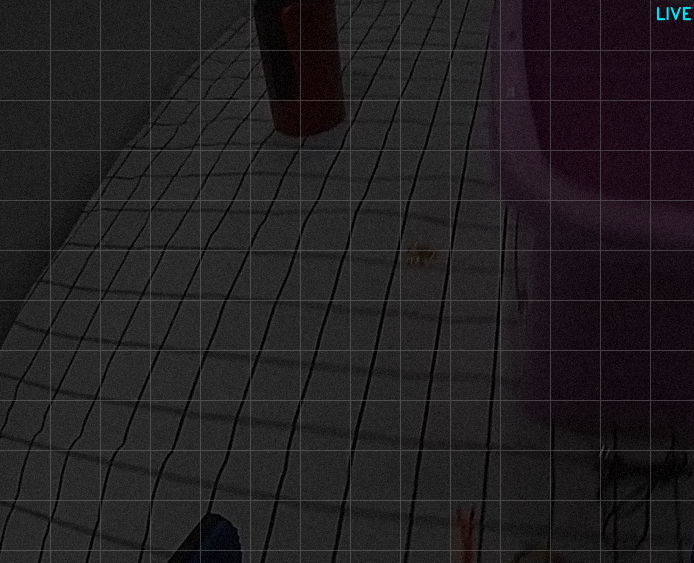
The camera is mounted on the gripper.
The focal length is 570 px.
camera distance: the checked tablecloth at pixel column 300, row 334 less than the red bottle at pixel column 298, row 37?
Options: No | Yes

Yes

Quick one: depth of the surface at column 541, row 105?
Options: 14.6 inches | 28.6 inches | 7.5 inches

14.6 inches

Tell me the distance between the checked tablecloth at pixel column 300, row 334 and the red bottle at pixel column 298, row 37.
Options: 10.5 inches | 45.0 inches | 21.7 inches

10.5 inches

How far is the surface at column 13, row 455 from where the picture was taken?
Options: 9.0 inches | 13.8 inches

13.8 inches

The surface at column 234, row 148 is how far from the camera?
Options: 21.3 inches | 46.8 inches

21.3 inches

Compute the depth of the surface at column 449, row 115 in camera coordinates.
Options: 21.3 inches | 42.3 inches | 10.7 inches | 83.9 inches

21.3 inches

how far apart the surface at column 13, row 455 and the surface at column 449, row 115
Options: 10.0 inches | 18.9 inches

18.9 inches

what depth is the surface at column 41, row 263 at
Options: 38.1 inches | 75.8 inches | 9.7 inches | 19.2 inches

19.2 inches

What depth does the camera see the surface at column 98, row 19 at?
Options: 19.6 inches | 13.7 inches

19.6 inches

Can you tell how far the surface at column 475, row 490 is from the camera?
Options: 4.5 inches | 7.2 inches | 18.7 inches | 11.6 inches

11.6 inches

